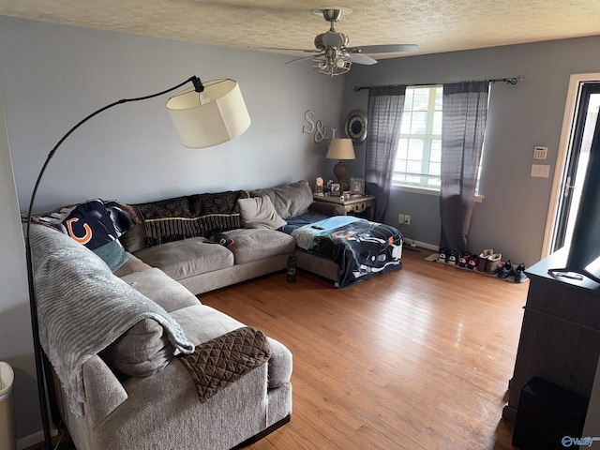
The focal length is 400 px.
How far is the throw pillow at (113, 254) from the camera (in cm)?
317.0
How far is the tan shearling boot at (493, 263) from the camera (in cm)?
438.7
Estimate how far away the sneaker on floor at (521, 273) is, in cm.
420.5
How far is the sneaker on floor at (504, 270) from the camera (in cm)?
430.1
